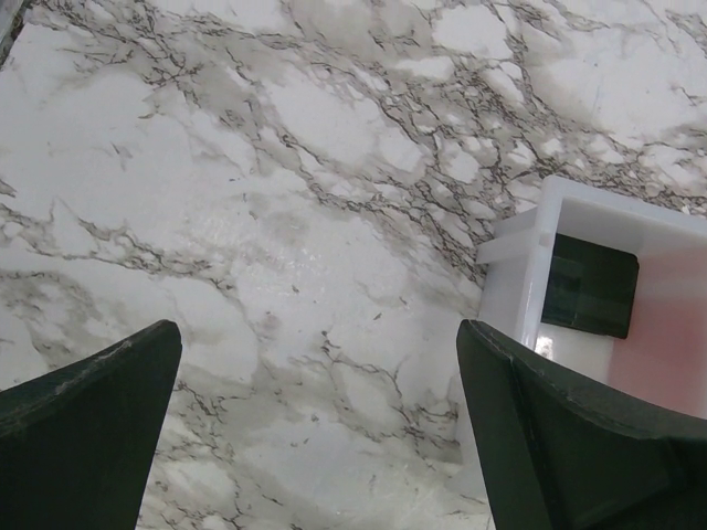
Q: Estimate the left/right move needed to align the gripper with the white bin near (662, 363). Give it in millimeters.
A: right by 198
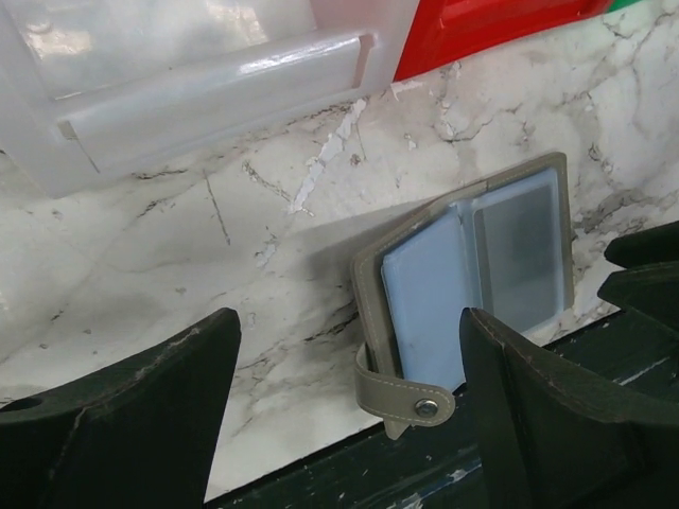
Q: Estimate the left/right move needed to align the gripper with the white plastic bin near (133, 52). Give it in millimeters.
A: left by 75
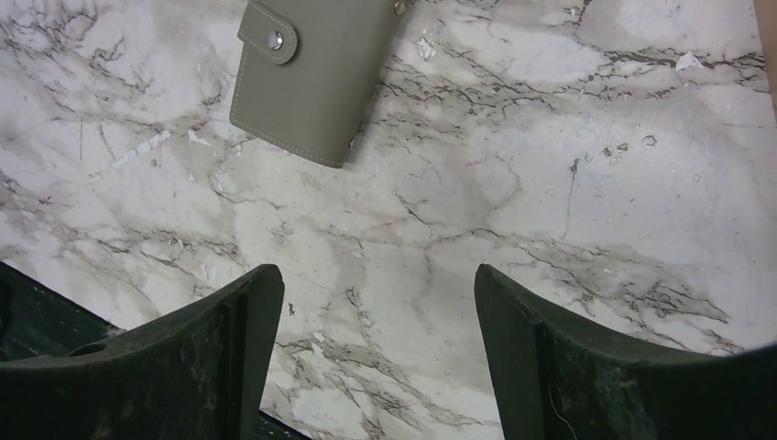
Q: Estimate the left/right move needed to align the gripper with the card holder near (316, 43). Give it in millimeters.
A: left by 32
